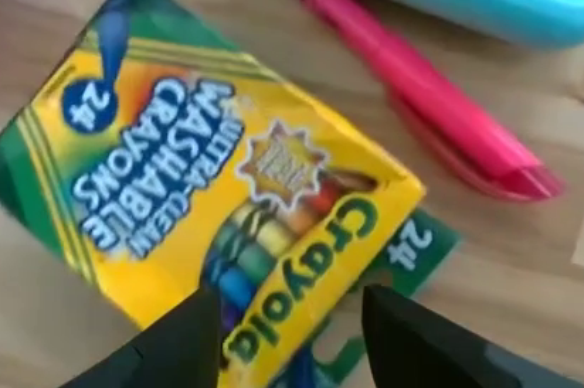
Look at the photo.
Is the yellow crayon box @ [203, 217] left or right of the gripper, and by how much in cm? Left 2.3 cm.
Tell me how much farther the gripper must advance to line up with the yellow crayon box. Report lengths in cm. 0.8 cm.
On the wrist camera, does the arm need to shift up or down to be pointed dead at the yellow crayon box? Up.
